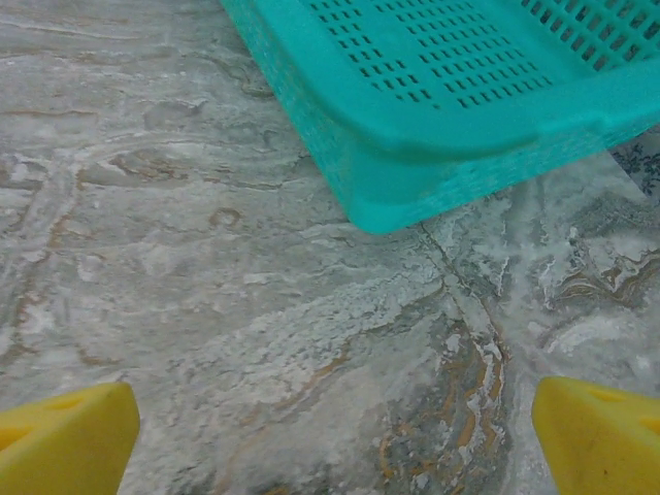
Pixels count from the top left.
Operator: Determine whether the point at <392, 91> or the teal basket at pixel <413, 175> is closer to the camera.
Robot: teal basket at pixel <413, 175>
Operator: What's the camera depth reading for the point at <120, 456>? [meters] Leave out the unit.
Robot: 0.088
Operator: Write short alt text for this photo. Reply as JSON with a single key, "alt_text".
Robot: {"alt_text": "A teal plastic basket with a perforated base on a grey marble-patterned surface, with two yellow gripper fingers at the lower corners."}
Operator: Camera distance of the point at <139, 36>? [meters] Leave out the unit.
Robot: 0.256
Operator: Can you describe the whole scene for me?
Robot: The camera looks down at a grey surface with a marble-like pattern of white and brown veins. Part of a teal plastic basket with rows of holes sits at the upper right, running out of the frame. Two yellow gripper fingers poke in from the bottom left and bottom right, with nothing held between them.
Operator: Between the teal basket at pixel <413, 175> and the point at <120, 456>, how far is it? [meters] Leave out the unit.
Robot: 0.109
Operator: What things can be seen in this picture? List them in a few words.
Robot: Teal basket, marbled surface, yellow gripper fingers
